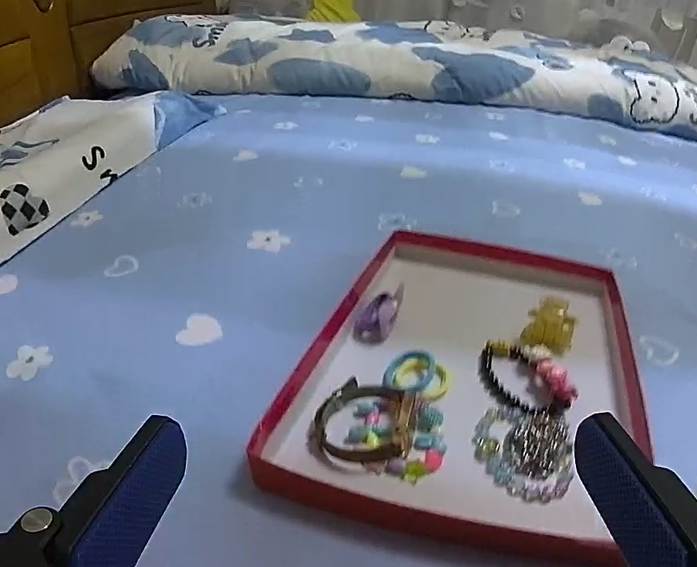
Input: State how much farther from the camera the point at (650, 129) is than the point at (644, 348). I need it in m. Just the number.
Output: 0.605
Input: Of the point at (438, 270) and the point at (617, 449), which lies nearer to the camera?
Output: point at (617, 449)
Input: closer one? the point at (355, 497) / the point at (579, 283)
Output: point at (355, 497)
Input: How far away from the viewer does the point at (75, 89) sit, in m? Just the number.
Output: 0.940
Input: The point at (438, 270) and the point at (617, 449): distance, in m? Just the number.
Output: 0.350
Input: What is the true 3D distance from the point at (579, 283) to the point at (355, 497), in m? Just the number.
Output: 0.304
